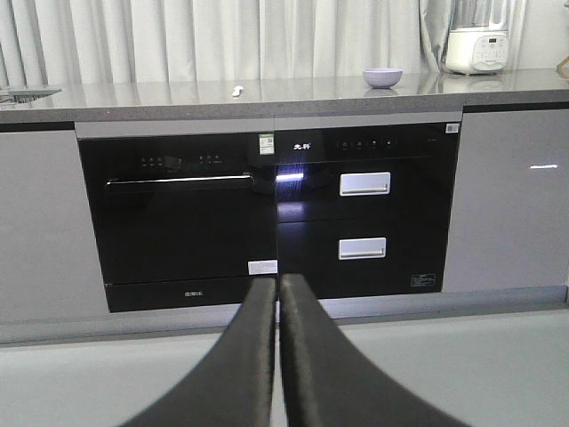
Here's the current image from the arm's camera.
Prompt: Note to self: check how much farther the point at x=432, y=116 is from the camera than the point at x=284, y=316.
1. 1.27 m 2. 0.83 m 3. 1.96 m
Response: 1

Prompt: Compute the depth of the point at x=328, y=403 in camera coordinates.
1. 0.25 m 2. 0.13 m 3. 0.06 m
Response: 3

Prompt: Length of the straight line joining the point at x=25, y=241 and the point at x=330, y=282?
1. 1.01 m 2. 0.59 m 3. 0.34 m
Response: 1

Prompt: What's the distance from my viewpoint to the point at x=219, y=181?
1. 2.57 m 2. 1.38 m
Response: 2

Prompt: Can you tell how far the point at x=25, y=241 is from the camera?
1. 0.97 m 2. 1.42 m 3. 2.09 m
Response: 2

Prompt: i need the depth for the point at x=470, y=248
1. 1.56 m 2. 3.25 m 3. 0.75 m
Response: 1

